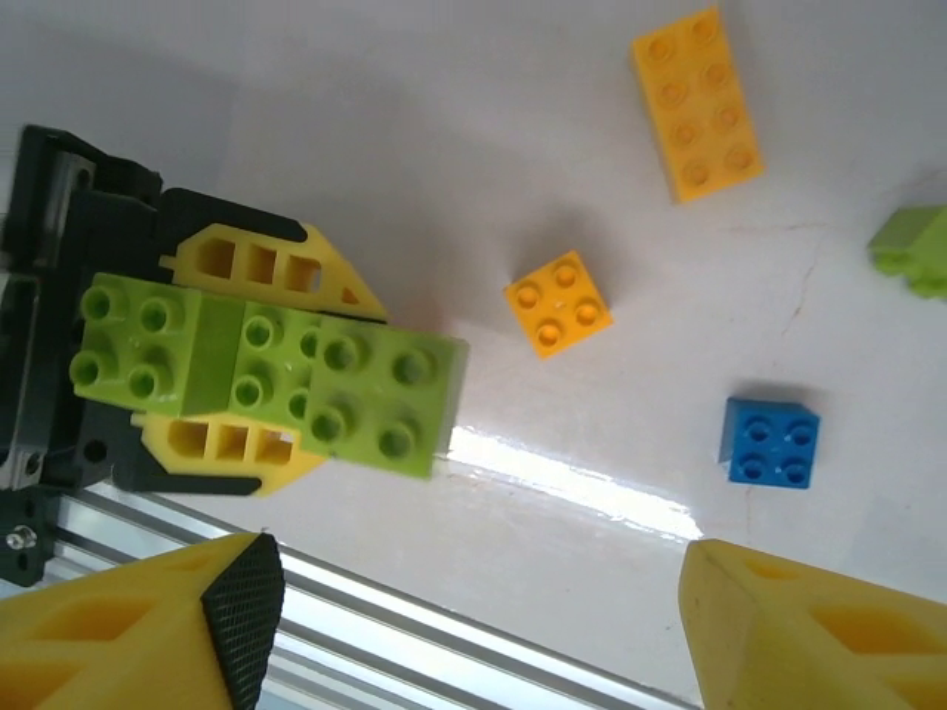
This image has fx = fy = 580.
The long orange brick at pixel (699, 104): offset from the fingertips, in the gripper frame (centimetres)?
8.2 cm right / 5.9 cm up / 16.5 cm forward.
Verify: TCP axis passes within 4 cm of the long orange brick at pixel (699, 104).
No.
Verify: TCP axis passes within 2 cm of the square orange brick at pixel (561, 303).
No.
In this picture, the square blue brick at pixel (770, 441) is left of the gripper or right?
Right.
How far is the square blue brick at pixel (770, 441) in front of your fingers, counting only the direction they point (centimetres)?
About 12.4 cm.
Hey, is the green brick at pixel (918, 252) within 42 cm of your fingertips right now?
Yes.
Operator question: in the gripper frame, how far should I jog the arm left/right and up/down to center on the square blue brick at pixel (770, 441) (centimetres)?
11.8 cm right / 6.3 cm down.
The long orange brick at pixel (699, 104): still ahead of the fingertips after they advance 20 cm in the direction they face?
No.
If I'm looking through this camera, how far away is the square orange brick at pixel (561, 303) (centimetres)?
About 21.8 cm.
